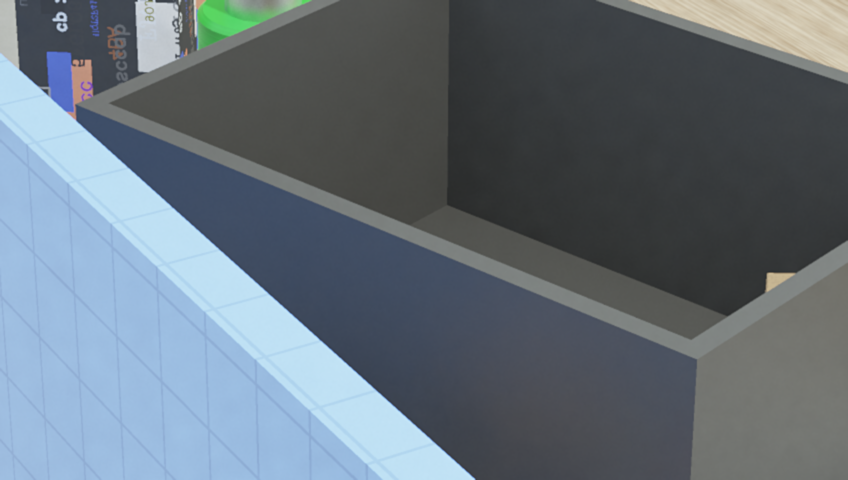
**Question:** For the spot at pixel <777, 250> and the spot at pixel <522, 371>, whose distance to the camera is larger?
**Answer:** It would be the spot at pixel <777, 250>.

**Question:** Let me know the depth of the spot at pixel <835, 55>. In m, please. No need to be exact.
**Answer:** Somewhere near 3.5 metres.

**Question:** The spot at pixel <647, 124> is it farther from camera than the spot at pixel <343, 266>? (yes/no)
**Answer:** yes

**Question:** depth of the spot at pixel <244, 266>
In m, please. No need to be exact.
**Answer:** Somewhere near 1.5 metres.

